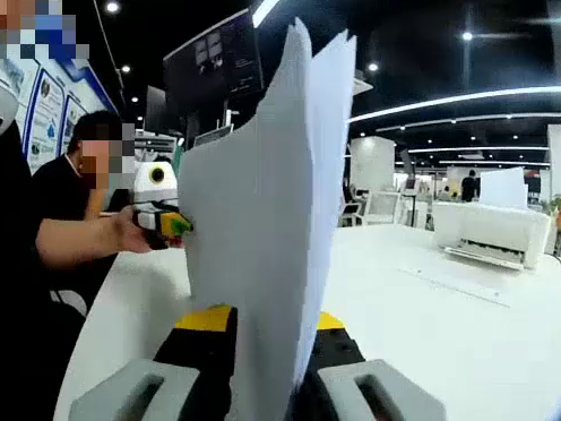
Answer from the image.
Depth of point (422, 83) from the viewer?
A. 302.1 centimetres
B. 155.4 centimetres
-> A
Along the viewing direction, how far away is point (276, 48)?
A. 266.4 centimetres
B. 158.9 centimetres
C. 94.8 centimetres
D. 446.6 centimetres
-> A
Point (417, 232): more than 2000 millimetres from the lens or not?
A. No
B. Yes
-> A
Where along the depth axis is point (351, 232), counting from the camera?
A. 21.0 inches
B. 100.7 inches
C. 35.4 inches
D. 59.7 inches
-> C
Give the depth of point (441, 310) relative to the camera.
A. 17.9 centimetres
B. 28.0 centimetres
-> B
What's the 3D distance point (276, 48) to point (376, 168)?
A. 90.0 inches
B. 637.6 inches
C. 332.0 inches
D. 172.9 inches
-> D
